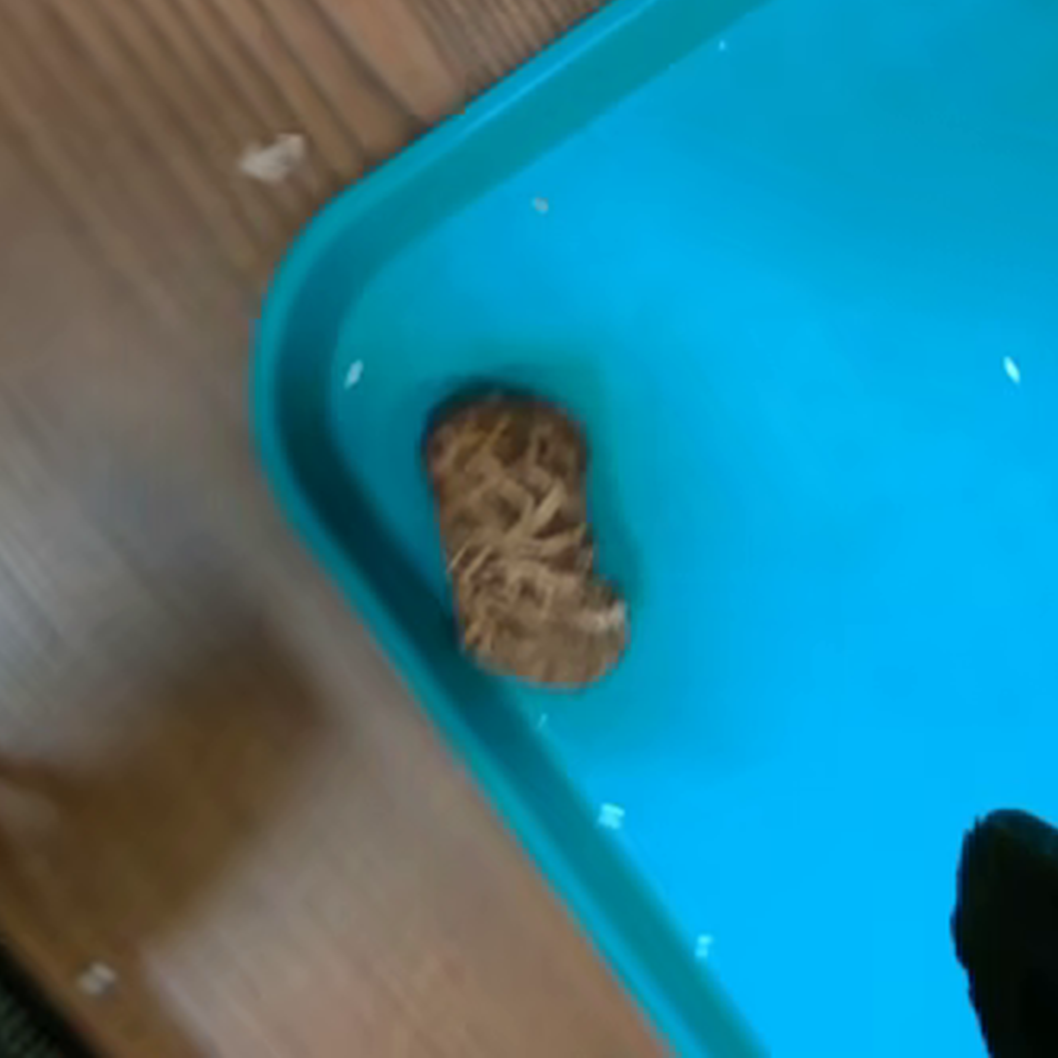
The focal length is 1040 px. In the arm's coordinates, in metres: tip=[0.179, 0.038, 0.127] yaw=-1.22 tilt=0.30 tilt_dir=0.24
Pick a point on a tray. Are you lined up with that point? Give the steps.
Tray: pixel (957, 227)
Spot straight below the gripper: (446, 560)
Error right in the image ≈ 0.111 m
Error up in the image ≈ 0.069 m
Image right, in the arm's axes = (cos(yaw), sin(yaw)) = (cos(-1.22), sin(-1.22)) = (0.344, -0.939)
Image up, in the arm's axes = (-sin(yaw), cos(yaw)) = (0.939, 0.344)
Move = error right · image right + error up · image up = 0.111 · (0.344, -0.939) + 0.069 · (0.939, 0.344) = (0.103, -0.080) m
Target = tip + move = (0.179, 0.038) + (0.103, -0.080) = (0.282, -0.042) m
Distance to move = √(0.103² + (-0.080)²) = 0.130 m
Lined up (within 0.02 m)? 0.130 ≥ 0.02, so no
